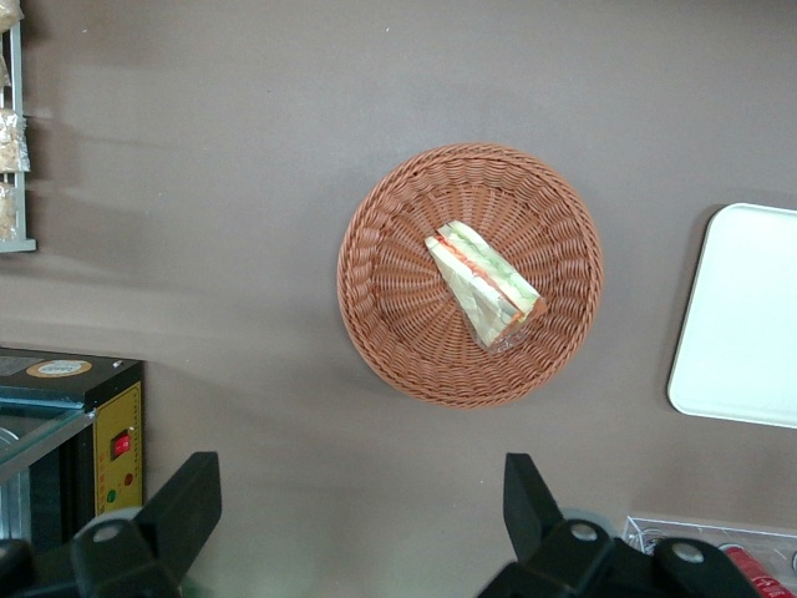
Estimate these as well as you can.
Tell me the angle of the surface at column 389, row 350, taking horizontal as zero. 54°
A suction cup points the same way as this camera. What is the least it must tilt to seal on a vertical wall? 80°
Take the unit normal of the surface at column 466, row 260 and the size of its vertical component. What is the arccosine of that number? 50°
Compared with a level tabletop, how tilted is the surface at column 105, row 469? 90°
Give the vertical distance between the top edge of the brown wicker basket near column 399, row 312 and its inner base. 4.5cm
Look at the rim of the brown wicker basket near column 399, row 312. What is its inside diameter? 27.4cm
